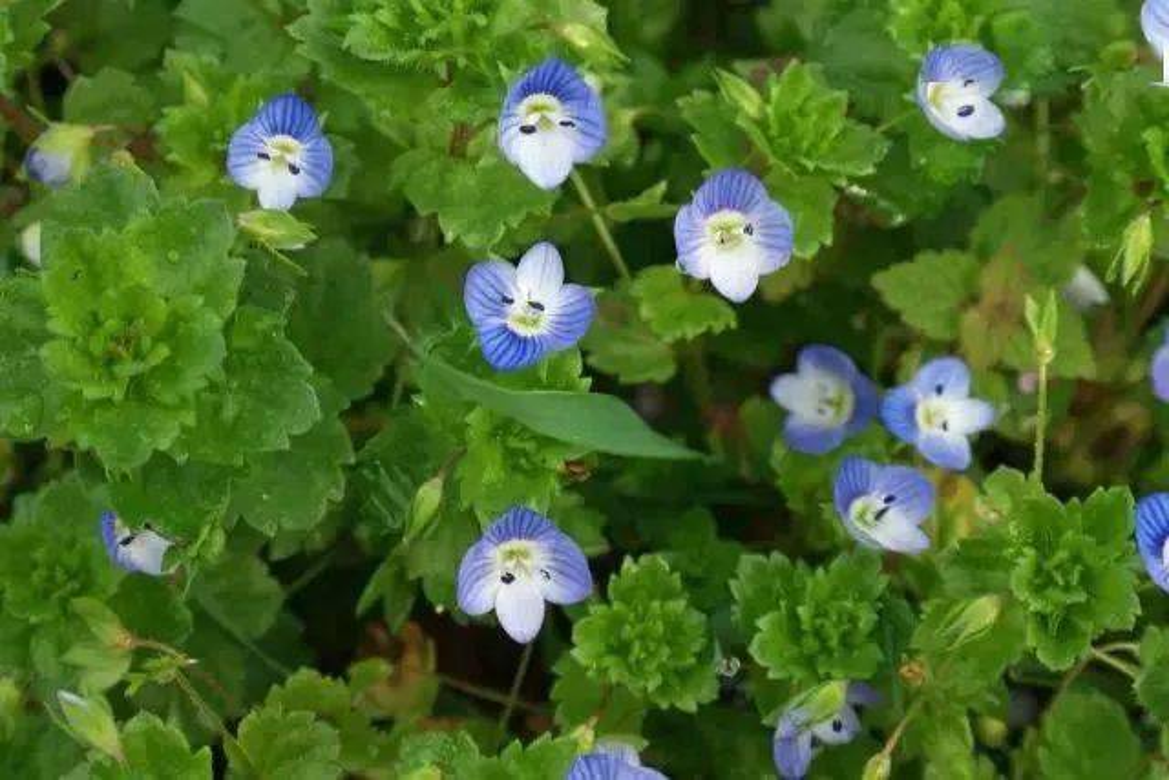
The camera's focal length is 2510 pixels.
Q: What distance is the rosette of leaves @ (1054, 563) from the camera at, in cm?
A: 18.9 cm.
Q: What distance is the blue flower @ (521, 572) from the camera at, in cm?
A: 20.0 cm.
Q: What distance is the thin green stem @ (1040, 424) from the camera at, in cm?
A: 19.3 cm.
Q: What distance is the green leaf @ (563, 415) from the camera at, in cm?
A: 19.0 cm.
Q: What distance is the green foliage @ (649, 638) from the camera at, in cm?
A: 20.0 cm.
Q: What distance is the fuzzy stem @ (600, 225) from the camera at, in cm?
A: 21.7 cm.
